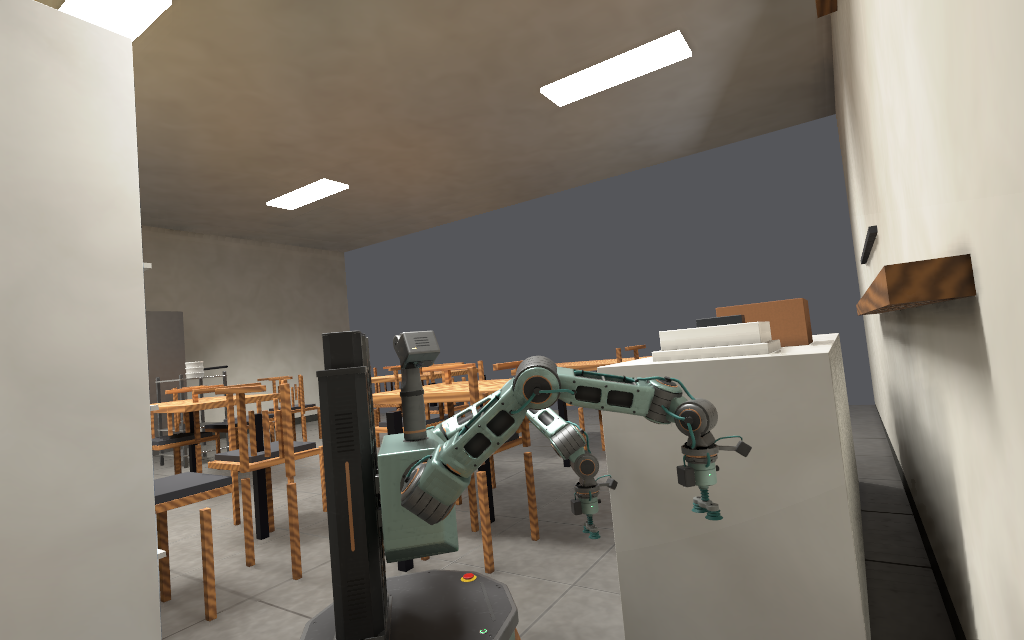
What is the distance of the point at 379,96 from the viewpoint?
4330 mm

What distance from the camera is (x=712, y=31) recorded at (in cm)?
384.2

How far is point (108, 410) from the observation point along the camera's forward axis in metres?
1.431

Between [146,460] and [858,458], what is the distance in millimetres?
3897

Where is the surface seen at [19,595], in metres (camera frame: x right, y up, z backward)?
(-1.203, -0.673, -1.243)

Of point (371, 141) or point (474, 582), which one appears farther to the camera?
point (371, 141)

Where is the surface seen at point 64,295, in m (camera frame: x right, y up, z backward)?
(-1.213, 0.066, -1.379)

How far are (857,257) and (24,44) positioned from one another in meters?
5.789

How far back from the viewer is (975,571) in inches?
39.70

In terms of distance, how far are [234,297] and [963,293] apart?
905.6 cm

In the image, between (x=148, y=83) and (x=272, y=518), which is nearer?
(x=272, y=518)

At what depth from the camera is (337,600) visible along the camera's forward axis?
3.997 feet

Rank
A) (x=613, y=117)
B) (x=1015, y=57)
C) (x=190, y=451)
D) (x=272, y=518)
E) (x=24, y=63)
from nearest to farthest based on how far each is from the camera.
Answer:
(x=1015, y=57) → (x=24, y=63) → (x=272, y=518) → (x=190, y=451) → (x=613, y=117)

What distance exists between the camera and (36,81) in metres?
1.380

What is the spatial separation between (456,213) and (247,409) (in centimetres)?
459.6

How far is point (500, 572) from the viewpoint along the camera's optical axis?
84.39 inches

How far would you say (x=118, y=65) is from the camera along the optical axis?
60.91 inches

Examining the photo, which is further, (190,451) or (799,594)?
(190,451)

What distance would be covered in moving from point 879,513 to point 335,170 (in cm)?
575.9

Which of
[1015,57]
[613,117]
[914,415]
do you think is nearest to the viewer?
[1015,57]

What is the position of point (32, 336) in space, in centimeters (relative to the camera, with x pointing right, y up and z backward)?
(-124.0, -4.3, -131.5)

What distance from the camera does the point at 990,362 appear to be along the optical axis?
27.44 inches

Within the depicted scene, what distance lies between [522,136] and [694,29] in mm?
2054
